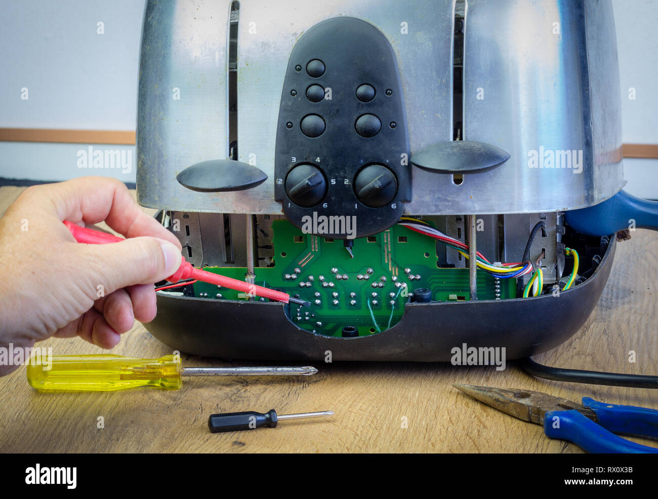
Operator: distance camera the screwdriver metal shaft at (249, 371)
A) 45.5 in
B) 4.3 in
C) 9.5 in
D) 20.7 in
Robot: D) 20.7 in
Operator: Does the black screwdriver at (254, 419) lie beyond 40 in of the camera?
A) No
B) Yes
Robot: A) No
Operator: Estimate the distance from the camera to the yellow handled screwdriver at (133, 373).
A) 9.8 in
B) 4.6 in
C) 2.1 in
D) 21.0 in
Robot: D) 21.0 in
Operator: Are the camera and the wire bundle at (464, 249) less than 30 in apart?
A) No
B) Yes
Robot: B) Yes
Operator: Camera distance of the red screwdriver at (190, 270)?
A) 19.5 in
B) 33.3 in
Robot: A) 19.5 in
Operator: For this image, determine the depth of the spot at (614, 208).
A) 22.6 in
B) 15.2 in
C) 33.7 in
D) 10.2 in
Robot: A) 22.6 in
Operator: Checking: how far is the spot at (118, 265) from my camera right now?
A) 31.3 in
B) 17.6 in
C) 5.6 in
D) 9.9 in
Robot: B) 17.6 in
Operator: how far away is the spot at (72, 425) from the camera in this shot
A) 8.9 in
B) 19.5 in
C) 4.1 in
D) 1.8 in
Robot: B) 19.5 in
